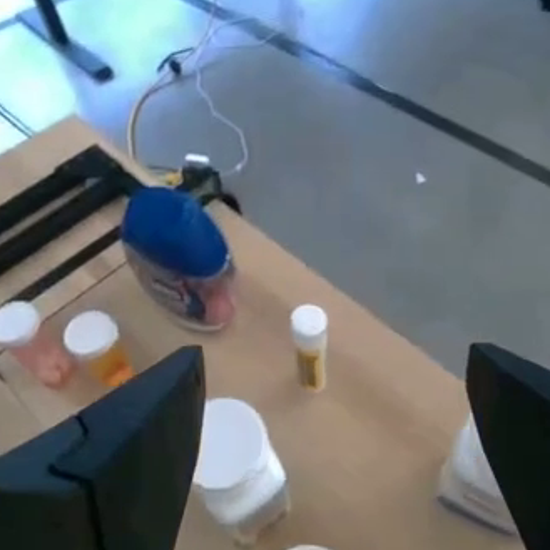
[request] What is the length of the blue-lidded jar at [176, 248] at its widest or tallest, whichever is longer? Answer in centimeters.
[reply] 9.8 centimeters
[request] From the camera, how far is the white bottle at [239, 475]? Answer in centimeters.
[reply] 21.9 centimeters
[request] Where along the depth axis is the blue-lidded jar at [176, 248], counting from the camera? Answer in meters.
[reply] 0.291 meters
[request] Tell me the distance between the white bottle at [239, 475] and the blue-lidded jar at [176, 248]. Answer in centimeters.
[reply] 12.6 centimeters
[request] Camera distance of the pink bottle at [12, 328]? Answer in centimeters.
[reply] 29.2 centimeters
